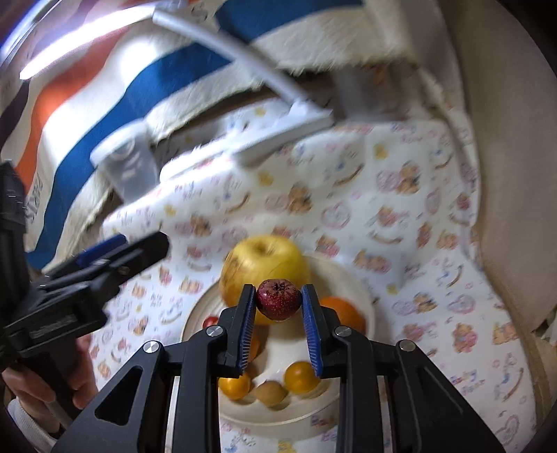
- Which sits in front relative to the camera, the point at column 248, row 220 or the small dark-red fruit at column 279, row 299?
- The small dark-red fruit at column 279, row 299
- Tell me how far into the scene the bowl at column 366, row 303 sits, measured from the camera.
- 173 mm
- Find the depth of the point at column 125, row 262.
- 92 mm
- How far off is the point at column 126, row 264 from whoever took this picture?
- 92 mm
- Depth to the point at column 236, row 348, please.
- 69 mm
- How far does the camera sit from the point at column 435, row 231?
- 223 mm
- Can you tell if the point at column 268, row 404 is closer to the camera than the point at column 453, row 255?
- Yes
